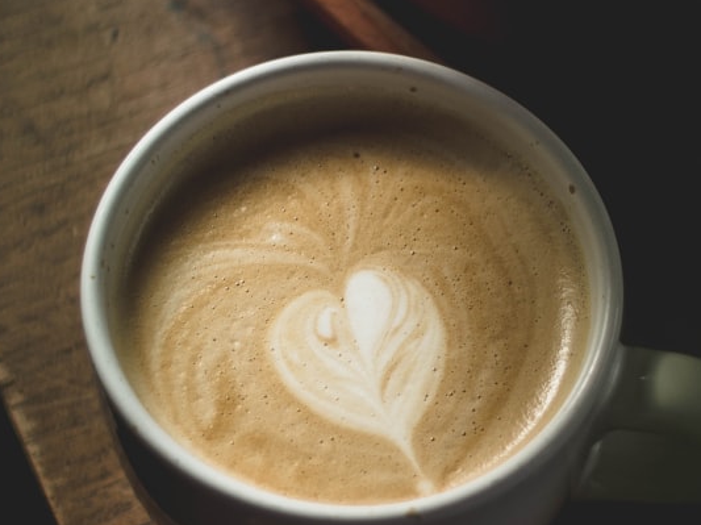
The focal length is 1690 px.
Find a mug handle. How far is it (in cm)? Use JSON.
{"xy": [675, 432], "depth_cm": 29.1}
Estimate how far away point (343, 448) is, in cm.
29.7
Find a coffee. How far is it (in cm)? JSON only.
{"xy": [353, 307], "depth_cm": 30.9}
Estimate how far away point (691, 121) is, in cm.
36.5
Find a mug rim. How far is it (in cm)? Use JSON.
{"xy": [329, 508], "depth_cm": 27.0}
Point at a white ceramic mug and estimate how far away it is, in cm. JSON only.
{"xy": [480, 515], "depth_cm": 27.6}
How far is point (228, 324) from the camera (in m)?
0.305
